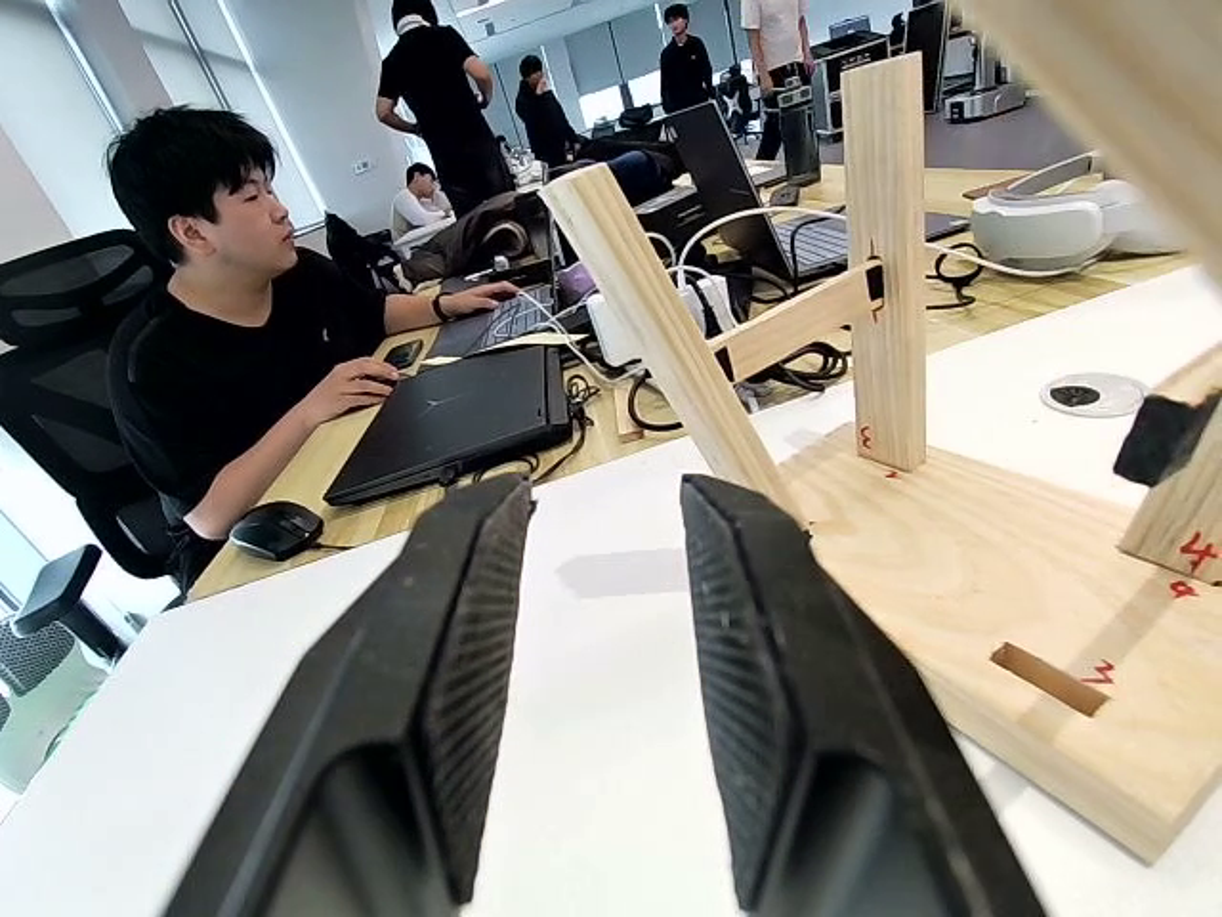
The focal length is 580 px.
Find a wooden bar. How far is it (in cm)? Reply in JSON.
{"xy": [884, 119], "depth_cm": 25.6}
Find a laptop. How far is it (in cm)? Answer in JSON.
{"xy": [760, 239], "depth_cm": 78.1}
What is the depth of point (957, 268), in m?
0.640
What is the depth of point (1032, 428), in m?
0.373
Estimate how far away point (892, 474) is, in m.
0.334
